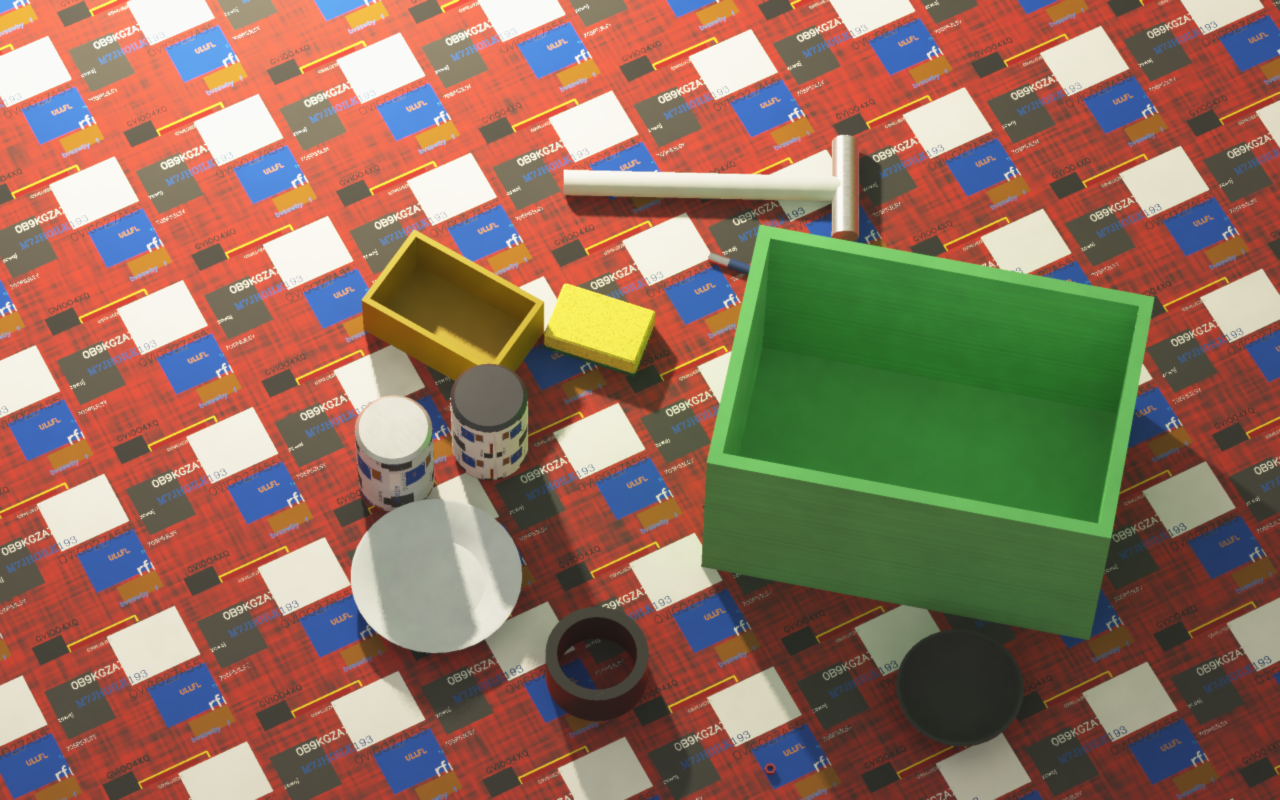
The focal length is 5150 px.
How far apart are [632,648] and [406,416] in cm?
30.9

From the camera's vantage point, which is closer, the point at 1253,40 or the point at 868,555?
the point at 868,555

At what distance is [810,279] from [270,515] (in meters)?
0.571

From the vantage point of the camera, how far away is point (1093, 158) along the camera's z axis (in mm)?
5190

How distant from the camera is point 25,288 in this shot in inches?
200.91

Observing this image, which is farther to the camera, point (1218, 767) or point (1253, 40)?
point (1253, 40)

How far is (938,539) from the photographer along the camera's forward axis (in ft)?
15.802

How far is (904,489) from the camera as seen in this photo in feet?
15.631

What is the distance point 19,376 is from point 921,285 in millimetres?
895

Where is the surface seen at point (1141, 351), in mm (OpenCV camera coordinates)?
(471, -46, 4836)

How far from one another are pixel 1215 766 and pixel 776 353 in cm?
60.2

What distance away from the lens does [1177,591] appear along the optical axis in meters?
4.964

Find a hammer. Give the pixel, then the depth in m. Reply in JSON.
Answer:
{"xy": [741, 186], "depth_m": 5.141}

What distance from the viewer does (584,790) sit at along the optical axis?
4.858 meters

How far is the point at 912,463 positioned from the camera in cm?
502.1

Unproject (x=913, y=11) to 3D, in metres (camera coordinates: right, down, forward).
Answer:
(0.280, -0.398, 5.269)

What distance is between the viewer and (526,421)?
4.957 metres
